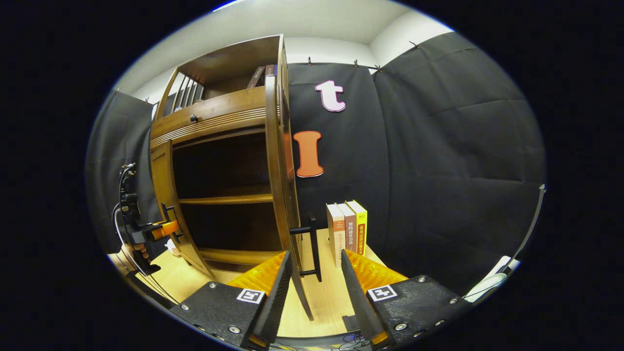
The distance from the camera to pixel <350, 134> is 105.4 cm.
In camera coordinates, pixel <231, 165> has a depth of 80.6 cm.
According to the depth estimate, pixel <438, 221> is 69.1 cm from the camera.
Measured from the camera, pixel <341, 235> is 54.9 cm away.
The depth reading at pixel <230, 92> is 75.9 cm.
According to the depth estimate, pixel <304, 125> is 101.5 cm from the camera.
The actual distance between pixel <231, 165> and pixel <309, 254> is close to 70.1 cm.
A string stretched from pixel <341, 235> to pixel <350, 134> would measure 80.0 cm.
